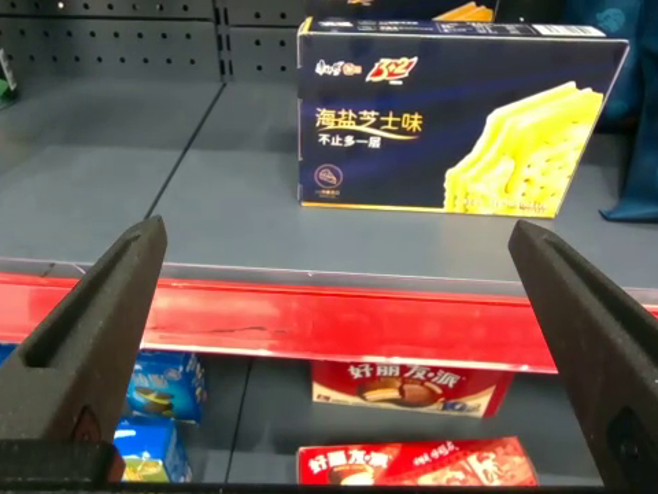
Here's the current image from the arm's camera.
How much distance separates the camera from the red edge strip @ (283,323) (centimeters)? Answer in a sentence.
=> The red edge strip @ (283,323) has a depth from the camera of 24.2 centimeters.
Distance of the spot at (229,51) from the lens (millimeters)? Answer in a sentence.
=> The distance from the camera to the spot at (229,51) is 433 millimeters.
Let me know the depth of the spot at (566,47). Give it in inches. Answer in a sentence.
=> Measured from the camera, the spot at (566,47) is 8.8 inches away.
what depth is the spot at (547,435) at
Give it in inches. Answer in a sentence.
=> The spot at (547,435) sits 23.7 inches from the camera.
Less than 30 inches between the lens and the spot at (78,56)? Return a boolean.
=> True
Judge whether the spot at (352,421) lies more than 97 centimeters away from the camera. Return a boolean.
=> False
